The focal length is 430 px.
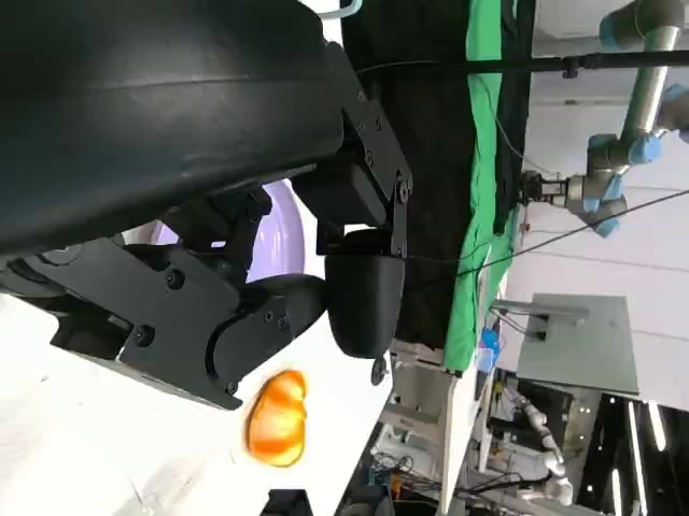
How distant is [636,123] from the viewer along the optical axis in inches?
41.73

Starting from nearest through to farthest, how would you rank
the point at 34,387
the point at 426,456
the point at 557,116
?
1. the point at 34,387
2. the point at 557,116
3. the point at 426,456

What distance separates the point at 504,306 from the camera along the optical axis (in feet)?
5.163

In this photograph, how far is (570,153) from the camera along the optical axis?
1923mm

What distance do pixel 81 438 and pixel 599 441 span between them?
4.421 metres

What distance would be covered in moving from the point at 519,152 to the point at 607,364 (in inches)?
26.96

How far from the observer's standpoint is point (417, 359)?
1.122 metres

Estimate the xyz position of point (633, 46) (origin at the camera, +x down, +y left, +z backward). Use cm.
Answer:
(-50.3, -66.4, -98.2)

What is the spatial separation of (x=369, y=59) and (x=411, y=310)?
1.972 ft

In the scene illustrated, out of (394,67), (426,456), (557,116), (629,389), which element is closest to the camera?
(394,67)

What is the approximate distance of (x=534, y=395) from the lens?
2560 millimetres

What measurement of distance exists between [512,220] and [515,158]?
0.306 metres

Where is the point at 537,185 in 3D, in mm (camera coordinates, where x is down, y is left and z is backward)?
(-245, -615, -1386)

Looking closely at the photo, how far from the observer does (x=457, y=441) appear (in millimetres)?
1298

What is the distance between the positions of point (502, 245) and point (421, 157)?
57.2cm

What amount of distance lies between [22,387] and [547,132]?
2.124 m

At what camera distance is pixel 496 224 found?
1223 mm

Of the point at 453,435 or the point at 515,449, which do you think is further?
the point at 515,449

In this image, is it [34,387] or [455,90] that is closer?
[34,387]

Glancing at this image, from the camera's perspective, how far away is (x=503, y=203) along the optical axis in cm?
122.8

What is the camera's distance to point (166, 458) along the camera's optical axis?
34.1 cm

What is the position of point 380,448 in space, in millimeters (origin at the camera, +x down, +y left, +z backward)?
(1026, -164, -2281)

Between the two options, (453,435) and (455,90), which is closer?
(455,90)
